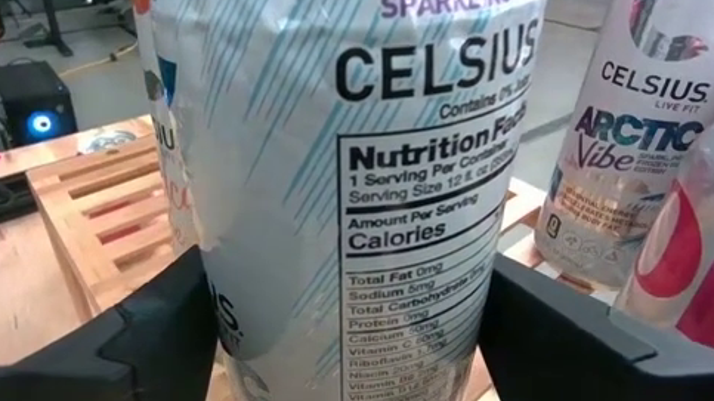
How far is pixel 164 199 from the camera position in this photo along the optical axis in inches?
11.05

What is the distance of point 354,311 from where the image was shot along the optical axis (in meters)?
0.072

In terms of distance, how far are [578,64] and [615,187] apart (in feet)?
13.431

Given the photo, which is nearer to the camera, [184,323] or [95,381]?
[95,381]

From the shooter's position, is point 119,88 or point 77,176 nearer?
point 77,176

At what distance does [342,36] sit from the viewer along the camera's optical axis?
2.05 inches

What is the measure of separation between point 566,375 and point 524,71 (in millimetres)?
45

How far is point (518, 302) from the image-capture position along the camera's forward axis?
0.086 meters

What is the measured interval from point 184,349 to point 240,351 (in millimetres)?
13

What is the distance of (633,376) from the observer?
0.062 meters

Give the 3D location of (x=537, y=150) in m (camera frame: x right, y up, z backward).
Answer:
(0.945, 0.268, -2.628)

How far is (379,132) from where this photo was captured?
5.8 centimetres

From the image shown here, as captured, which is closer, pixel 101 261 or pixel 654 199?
pixel 654 199

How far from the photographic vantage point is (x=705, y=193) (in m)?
0.118

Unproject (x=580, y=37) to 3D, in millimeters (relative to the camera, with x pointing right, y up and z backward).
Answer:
(2005, 1473, -4493)

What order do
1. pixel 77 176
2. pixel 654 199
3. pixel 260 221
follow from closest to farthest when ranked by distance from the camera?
pixel 260 221, pixel 654 199, pixel 77 176

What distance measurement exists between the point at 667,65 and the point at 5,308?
0.510 meters

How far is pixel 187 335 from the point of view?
76mm

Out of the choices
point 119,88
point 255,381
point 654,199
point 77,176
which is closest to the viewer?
point 255,381

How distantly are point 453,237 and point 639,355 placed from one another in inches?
1.06

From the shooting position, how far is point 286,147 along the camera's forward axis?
0.059 metres

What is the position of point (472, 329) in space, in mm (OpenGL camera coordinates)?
(21, -23, -90)

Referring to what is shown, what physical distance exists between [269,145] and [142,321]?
1.29 inches
